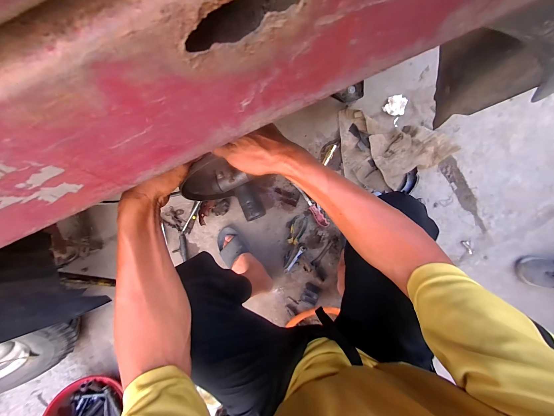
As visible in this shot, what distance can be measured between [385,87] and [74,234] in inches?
51.18

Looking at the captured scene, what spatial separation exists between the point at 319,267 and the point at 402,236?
1.982 ft

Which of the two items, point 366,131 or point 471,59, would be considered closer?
point 471,59

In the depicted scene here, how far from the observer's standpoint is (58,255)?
0.71 meters

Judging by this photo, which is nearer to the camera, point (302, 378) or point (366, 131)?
point (302, 378)

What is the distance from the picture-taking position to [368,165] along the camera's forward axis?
857mm

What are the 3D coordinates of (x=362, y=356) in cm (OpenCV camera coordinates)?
(17.3, 30.0, 47.3)

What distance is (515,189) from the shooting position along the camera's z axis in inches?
34.32

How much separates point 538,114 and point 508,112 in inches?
3.86

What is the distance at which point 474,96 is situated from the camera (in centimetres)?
37.6

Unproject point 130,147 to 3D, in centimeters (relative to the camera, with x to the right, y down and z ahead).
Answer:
(-4.2, -1.7, 6.6)

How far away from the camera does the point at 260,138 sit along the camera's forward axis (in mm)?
329

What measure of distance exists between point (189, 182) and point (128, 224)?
19.2 centimetres

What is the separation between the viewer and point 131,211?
0.30 metres

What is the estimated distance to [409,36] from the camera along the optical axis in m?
0.07

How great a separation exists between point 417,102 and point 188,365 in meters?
1.07

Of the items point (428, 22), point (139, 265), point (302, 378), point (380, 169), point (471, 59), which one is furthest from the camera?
point (380, 169)

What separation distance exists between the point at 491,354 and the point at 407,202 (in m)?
0.24

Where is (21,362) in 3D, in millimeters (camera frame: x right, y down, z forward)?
(-818, 494, 747)

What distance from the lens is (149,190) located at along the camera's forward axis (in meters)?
0.31

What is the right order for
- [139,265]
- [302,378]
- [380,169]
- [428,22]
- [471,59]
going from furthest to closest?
1. [380,169]
2. [302,378]
3. [471,59]
4. [139,265]
5. [428,22]

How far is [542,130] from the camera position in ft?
2.84
